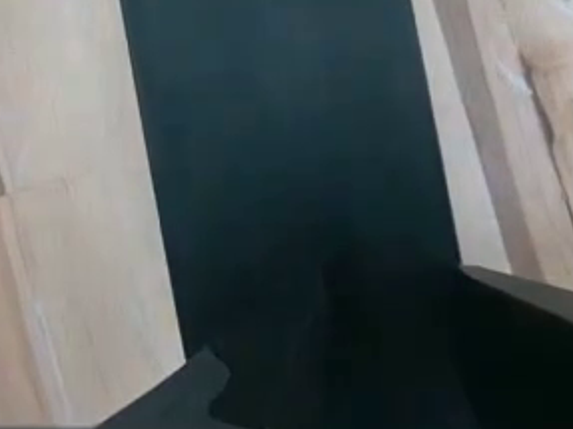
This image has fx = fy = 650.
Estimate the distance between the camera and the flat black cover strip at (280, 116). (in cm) 10.7 centimeters
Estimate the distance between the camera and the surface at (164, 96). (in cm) 10.8 centimeters
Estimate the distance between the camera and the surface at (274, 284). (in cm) 10.9 centimeters
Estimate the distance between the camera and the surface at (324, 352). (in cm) 9.8 centimeters
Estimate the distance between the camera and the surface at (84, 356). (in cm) 16.6 centimeters
